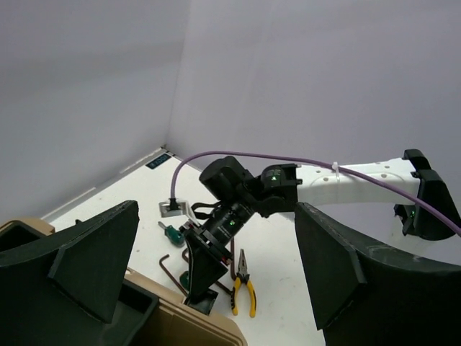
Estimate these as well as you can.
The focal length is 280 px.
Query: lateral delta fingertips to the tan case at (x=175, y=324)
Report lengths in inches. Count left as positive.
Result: 2.9
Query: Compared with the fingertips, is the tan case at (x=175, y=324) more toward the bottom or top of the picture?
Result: bottom
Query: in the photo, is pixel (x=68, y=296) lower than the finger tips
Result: yes
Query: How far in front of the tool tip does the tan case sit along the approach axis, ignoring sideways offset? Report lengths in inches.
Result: 0.7
